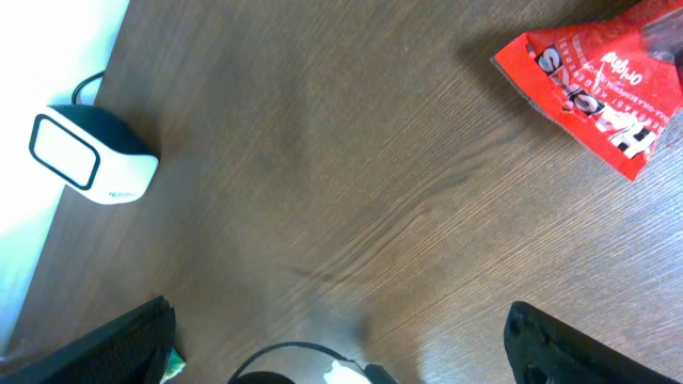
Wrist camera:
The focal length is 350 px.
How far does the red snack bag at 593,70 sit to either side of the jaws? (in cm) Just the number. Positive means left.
-15

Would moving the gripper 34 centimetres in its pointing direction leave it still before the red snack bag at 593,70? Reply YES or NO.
NO

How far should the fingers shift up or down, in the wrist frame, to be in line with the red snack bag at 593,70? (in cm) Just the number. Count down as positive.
-5

